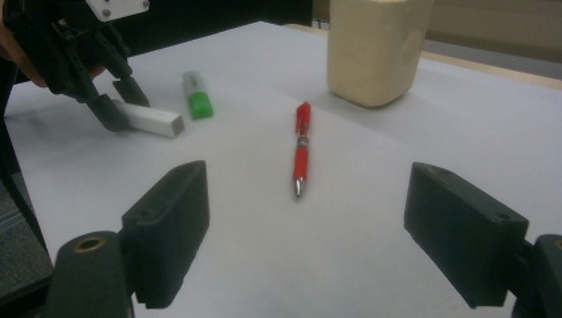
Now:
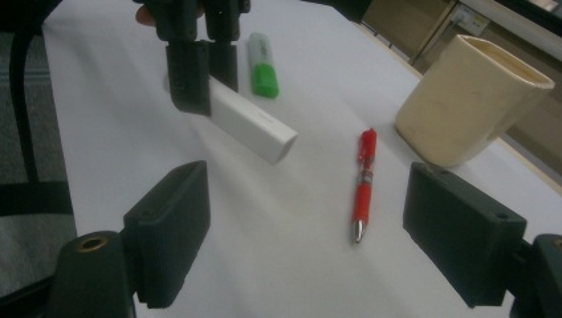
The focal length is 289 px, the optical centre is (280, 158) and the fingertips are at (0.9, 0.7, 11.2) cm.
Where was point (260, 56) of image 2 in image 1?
[192, 88]
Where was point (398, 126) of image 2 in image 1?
[332, 90]
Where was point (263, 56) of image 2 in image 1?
[194, 87]
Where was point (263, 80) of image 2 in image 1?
[195, 104]
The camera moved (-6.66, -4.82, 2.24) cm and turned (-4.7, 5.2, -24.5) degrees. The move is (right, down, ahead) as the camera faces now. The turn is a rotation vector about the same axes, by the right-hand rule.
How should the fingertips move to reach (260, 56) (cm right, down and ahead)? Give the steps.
In image 1: (192, 88)
Lens distortion: small
Without the rotation = (192, 88) rotated by (4.7, -5.2, 24.5) degrees = (205, 23)
Shift in x = 205 - 260 = -55 px
Pixels from centre = 205 - 280 = -75 px
Depth = (focal length * move right - pixels from centre * move ahead) / shift = (289 * (-6.66) - (-75) * 2.24) / (-55) = (-1924.74 - (-168)) / (-55) = -1756.74 / (-55) = 31.9 cm
Right of the camera = (x - centre x) * depth / focal length = (260 - 280) * 31.9 / 289 = -2.2 cm
Down from the camera = (y - centre y) * depth / focal length = (56 - 158) * 31.9 / 289 = -11.3 cm
Offset = (right, down, depth) - fingertips = (-2.2, -11.3, 31.9) - (0.9, 0.7, 11.2) = (-3.1, -12.0, 20.7) cm
Would closing now pinch that exact spot? no
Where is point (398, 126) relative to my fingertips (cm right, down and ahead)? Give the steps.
In image 1: (332, 90)
Lens distortion: small
Without the rotation = (332, 90) rotated by (4.7, -5.2, 24.5) degrees = (335, 89)
Shift in x = 335 - 398 = -63 px
Pixels from centre = 335 - 280 = 55 px
Depth = (focal length * move right - pixels from centre * move ahead) / shift = (289 * (-6.66) - 55 * 2.24) / (-63) = (-1924.74 - 123.2) / (-63) = -2047.94 / (-63) = 32.5 cm
Right of the camera = (x - centre x) * depth / focal length = (398 - 280) * 32.5 / 289 = 13.3 cm
Down from the camera = (y - centre y) * depth / focal length = (126 - 158) * 32.5 / 289 = -3.6 cm
Offset = (right, down, depth) - fingertips = (13.3, -3.6, 32.5) - (0.9, 0.7, 11.2) = (12.4, -4.3, 21.3) cm
Would closing now pinch that exact spot? no
